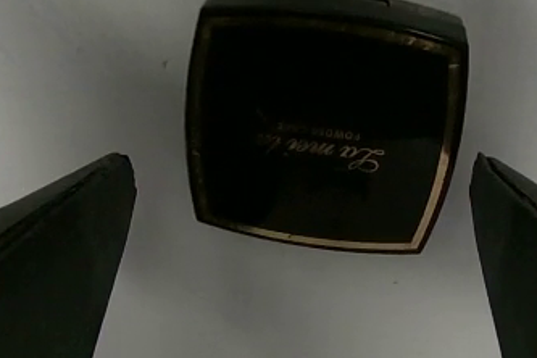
From the jaws, how far left or right is the dark compact?
Answer:
0.6cm to the right
how far in front of the tool tip is the dark compact, along the approach
Answer:
1.2cm
